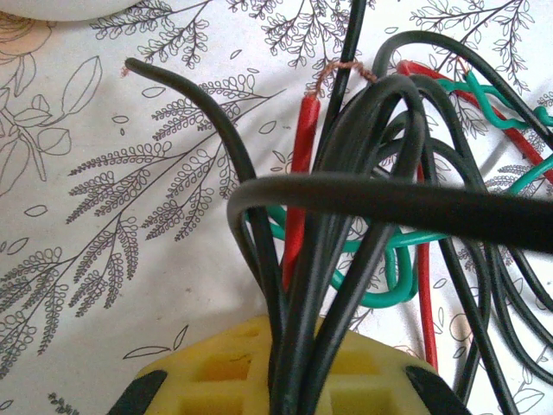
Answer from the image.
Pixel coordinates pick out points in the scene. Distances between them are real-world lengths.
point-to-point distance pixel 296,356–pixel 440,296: 7.5 cm
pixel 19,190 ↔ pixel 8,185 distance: 0.3 cm
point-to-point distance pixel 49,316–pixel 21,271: 1.4 cm
